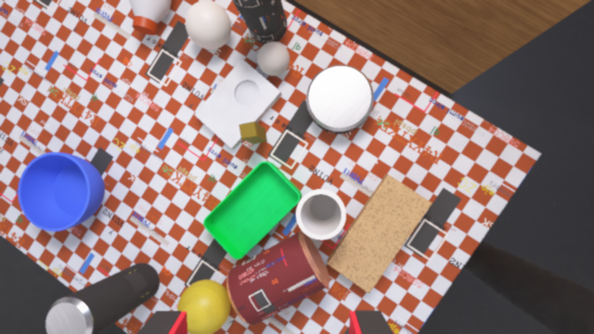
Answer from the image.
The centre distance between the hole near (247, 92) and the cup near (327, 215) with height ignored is 7.3in.
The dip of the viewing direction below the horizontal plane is 84°.
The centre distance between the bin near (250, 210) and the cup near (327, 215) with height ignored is 3.7in.
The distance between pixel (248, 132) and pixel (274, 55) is 4.2in.
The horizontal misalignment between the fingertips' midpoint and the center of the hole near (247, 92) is 7.4in.
